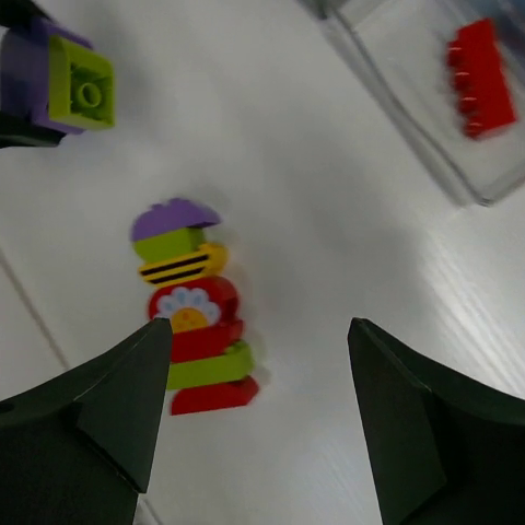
Input: Which way should a wrist camera swing, left or right, to re-center its view from the purple lego at (179, 213) to the red lego at (474, 59)?
Output: Right
Input: To push the red lego at (474, 59) away from the purple lego at (179, 213), should I put my hand on the right or left side of the red lego at (474, 59), as seen from the camera?
Output: Left
Input: If the items were numbered upward starting from the bottom of the picture, which of the red lego at (474, 59) or the purple lego at (179, 213) gets the larger number?
Output: The red lego
